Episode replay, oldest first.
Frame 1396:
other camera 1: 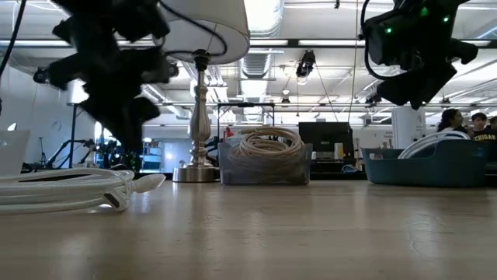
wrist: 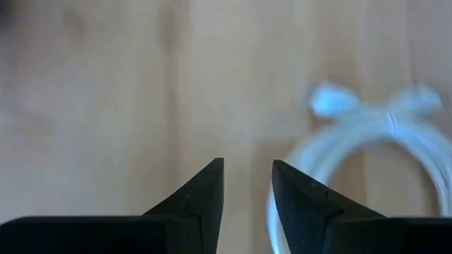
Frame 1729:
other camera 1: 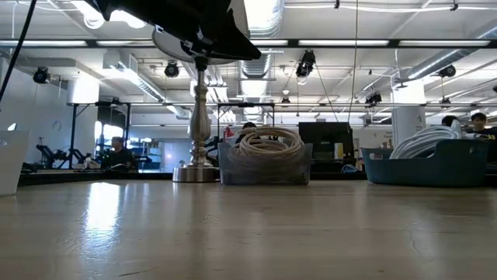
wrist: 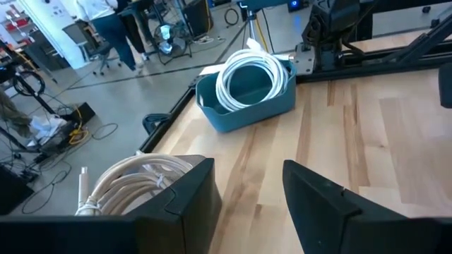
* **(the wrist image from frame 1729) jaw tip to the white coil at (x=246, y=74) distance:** 17.4 in
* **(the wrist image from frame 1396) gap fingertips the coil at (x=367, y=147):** 4.7 in
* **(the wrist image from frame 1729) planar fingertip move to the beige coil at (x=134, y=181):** 5.6 in left, then 4.9 in down
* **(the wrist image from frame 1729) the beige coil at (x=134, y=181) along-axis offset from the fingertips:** 7.0 in
